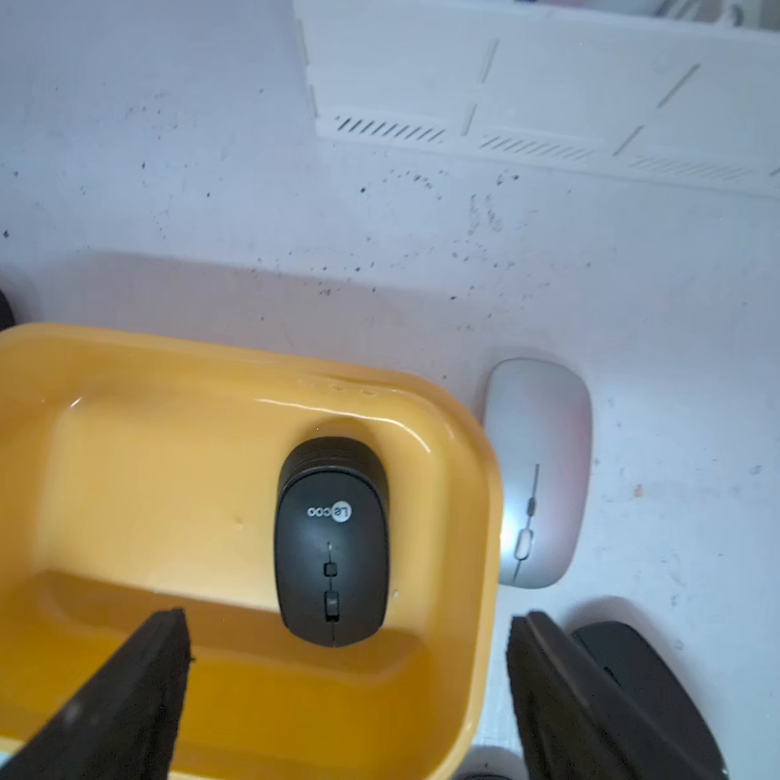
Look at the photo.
Tell me whether the pale mouse at pixel column 537, row 473 is left or right of the end effector. right
Along the line the hand is pointing, how far ahead of the fingertips does the storage box at pixel column 92, row 467 lie? 5.5in
Should the end effector go left or right so it's aligned with the storage box at pixel column 92, row 467? left
